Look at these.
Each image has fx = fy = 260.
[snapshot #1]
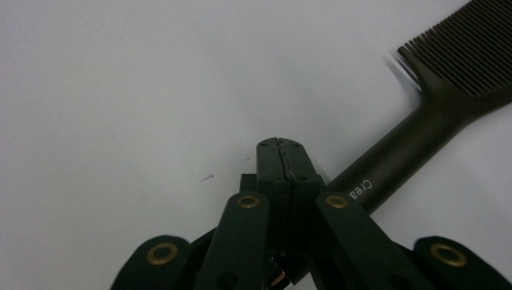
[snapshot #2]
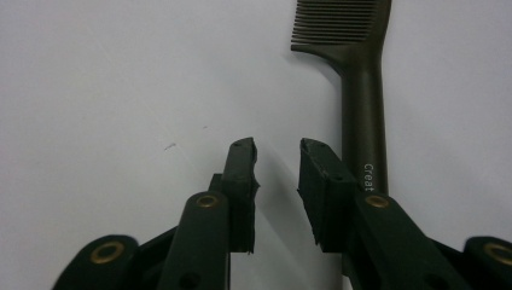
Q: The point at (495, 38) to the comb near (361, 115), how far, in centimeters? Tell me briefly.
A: Just about 10 cm.
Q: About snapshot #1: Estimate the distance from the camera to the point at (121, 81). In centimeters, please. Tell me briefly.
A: Roughly 12 cm.
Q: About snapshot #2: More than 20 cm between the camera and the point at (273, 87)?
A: no
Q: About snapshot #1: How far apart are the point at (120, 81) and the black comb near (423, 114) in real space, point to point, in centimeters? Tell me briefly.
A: ~14 cm
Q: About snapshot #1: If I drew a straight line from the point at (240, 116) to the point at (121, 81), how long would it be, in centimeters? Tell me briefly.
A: Estimated: 6 cm.
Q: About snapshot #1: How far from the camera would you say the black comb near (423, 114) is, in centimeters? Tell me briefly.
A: 11 cm, roughly.
